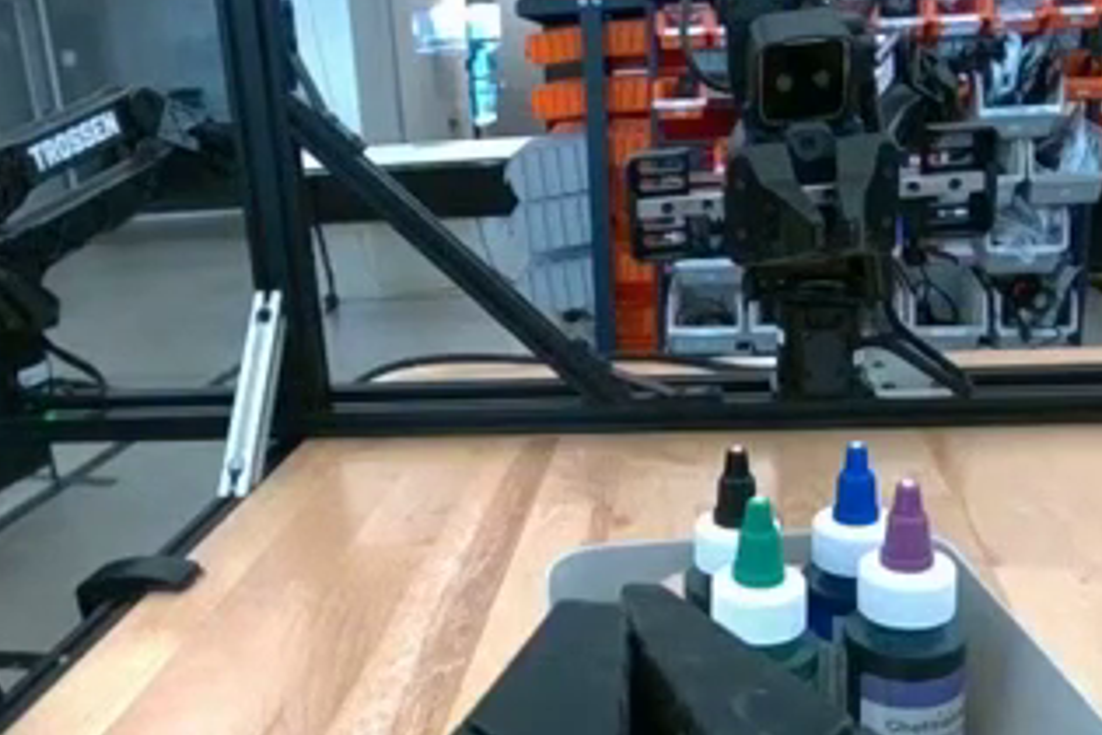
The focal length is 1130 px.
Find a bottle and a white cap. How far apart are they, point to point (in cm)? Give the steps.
Bottle: pixel (904, 649), depth ≈ 32.5 cm
White cap: pixel (771, 614), depth ≈ 32.2 cm
Gap across the image ≈ 4.1 cm
Depth gap = 32.5 - 32.2 = 0.3 cm
Straight-line distance = sqrt(gap across the image^2 + depth gap^2) = sqrt(4.1^2 + 0.3^2) = 4.1 cm
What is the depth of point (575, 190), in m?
2.768
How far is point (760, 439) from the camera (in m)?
0.738
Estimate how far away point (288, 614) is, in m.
0.552
